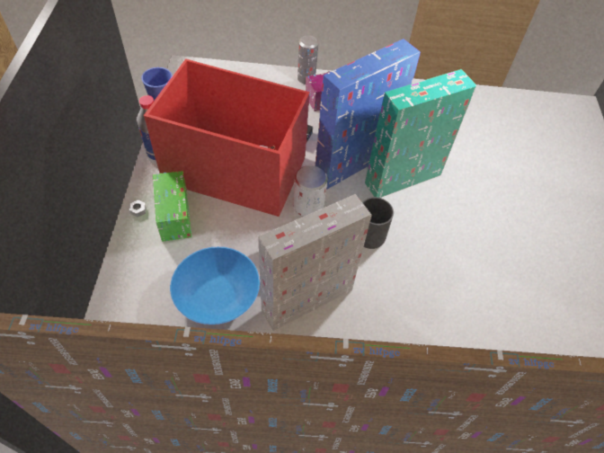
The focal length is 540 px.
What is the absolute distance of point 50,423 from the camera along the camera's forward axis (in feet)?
3.25

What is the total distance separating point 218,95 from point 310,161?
0.28 metres

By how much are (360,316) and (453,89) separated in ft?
1.71

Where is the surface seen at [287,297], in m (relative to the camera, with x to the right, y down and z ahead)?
(-0.028, 0.134, 1.019)

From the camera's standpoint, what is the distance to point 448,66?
253.5 centimetres

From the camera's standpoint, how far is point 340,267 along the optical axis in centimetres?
104.3

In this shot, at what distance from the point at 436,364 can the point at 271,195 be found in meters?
0.66

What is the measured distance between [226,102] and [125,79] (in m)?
0.49

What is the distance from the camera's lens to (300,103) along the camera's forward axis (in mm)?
1235

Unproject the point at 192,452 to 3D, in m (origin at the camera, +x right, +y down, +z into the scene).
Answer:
(-0.225, 0.467, 1.124)

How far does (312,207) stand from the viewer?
124.2cm

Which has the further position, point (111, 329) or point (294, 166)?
point (294, 166)

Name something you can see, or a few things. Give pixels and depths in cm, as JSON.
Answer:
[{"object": "bowl", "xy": [215, 285], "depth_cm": 116.3}, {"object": "can", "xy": [306, 57], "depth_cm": 146.4}, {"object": "nut", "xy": [137, 205], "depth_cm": 126.9}, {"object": "box", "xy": [311, 260], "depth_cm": 95.3}]

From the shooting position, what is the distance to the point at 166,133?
3.814 ft

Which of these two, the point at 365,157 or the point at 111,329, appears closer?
the point at 111,329

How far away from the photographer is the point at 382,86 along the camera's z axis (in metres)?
1.16

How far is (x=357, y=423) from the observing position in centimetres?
87.7

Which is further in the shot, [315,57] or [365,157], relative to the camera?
[315,57]
